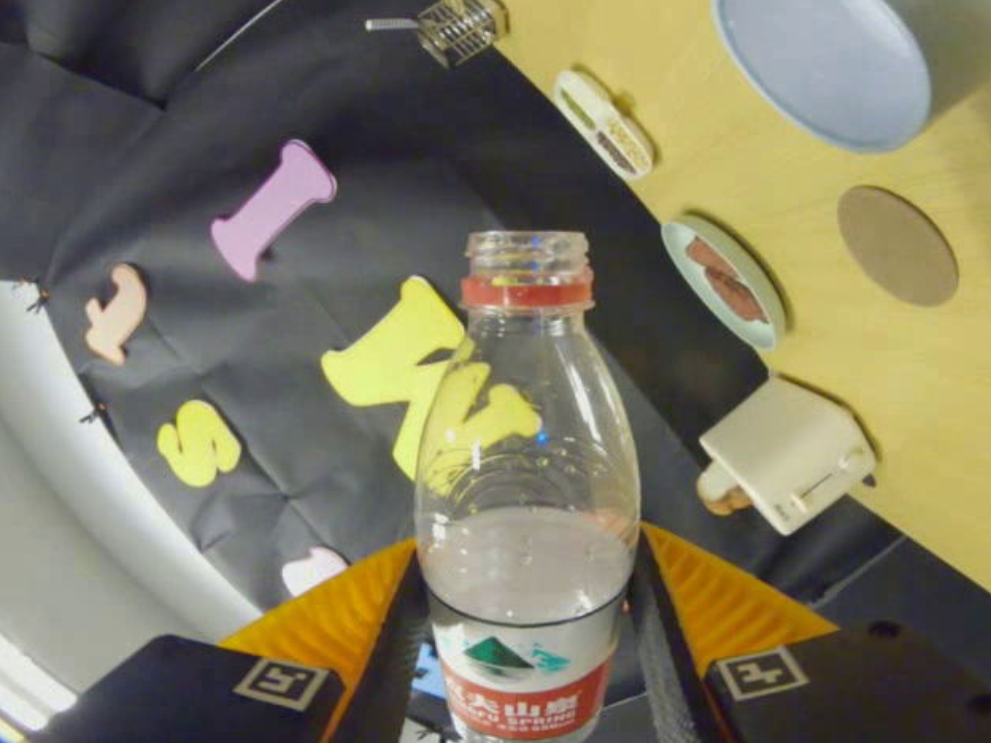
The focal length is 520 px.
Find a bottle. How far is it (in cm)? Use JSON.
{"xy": [524, 465], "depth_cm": 10.5}
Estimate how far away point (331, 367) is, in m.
0.939
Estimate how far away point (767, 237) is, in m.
0.461
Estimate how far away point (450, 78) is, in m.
0.817
